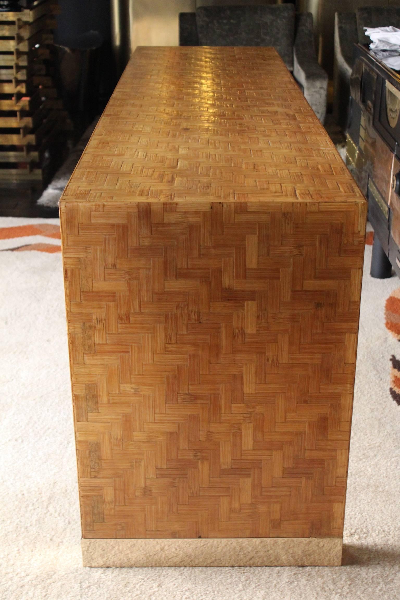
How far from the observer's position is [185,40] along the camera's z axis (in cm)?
491

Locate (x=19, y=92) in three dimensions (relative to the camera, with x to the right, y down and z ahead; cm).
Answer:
(-106, -121, 414)

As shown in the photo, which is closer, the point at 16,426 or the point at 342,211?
the point at 342,211

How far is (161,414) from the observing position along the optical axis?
4.43 ft

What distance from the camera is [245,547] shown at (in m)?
1.46

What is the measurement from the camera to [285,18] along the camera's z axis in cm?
480

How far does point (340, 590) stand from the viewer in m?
1.42

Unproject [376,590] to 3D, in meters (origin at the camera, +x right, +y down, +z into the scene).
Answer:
(0.35, 0.58, 1.41)

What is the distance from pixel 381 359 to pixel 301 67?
2631 mm

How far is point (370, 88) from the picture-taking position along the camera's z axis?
2723 millimetres

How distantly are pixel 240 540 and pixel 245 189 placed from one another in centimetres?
72

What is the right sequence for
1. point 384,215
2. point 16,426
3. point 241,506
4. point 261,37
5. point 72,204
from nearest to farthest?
point 72,204 → point 241,506 → point 16,426 → point 384,215 → point 261,37

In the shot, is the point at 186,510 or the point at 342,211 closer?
the point at 342,211

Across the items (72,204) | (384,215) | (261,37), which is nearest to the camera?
(72,204)

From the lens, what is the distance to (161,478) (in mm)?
1400

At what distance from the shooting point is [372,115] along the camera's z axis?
2656 mm

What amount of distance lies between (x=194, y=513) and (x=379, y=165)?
1557mm

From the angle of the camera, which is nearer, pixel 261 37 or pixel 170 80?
pixel 170 80

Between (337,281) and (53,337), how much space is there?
1.41 metres

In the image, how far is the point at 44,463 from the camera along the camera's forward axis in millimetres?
1816

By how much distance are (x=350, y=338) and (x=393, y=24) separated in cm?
400

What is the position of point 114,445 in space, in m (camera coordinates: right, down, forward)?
(-0.17, 0.28, 1.37)

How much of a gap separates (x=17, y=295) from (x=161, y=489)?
153 cm
